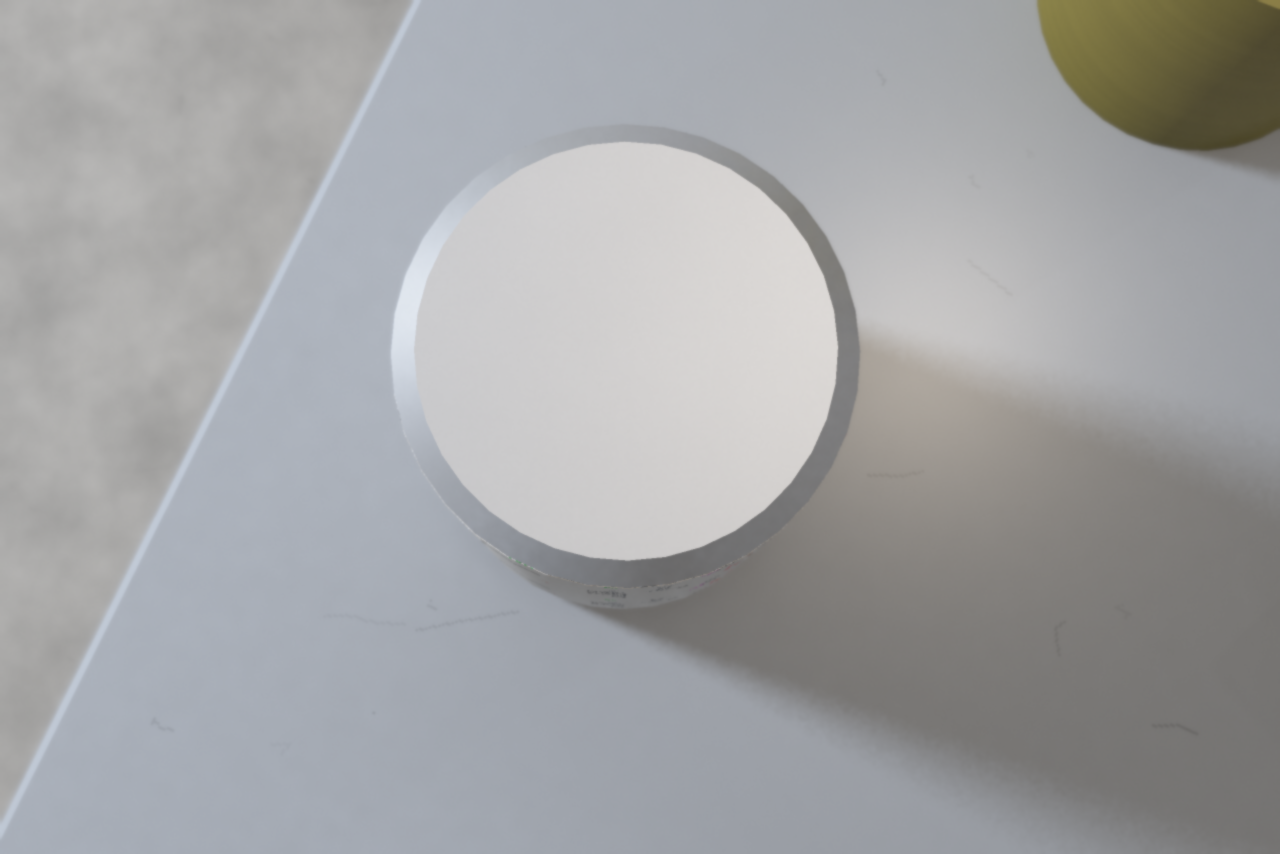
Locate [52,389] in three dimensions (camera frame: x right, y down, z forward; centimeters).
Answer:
(-38.6, -2.5, 129.9)

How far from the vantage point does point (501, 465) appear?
305mm

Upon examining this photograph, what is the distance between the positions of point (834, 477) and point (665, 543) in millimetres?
119

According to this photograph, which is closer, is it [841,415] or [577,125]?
[841,415]

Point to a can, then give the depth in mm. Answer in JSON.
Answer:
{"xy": [625, 361], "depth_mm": 307}

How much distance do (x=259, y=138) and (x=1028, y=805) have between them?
1.010 m

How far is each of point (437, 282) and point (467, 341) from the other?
0.010 meters

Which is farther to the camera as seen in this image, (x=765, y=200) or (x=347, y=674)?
(x=347, y=674)

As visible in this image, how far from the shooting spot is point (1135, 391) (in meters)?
0.420

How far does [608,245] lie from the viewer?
0.310 metres

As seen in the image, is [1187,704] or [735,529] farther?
[1187,704]

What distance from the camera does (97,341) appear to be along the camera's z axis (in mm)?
1304

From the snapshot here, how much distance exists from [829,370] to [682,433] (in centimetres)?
2.5

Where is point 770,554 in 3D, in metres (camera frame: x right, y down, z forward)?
(0.027, 0.027, 0.414)

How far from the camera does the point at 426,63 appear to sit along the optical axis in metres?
0.426

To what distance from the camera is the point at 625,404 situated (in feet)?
1.005

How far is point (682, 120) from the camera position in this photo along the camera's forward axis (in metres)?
0.425

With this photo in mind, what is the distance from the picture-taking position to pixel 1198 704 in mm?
412
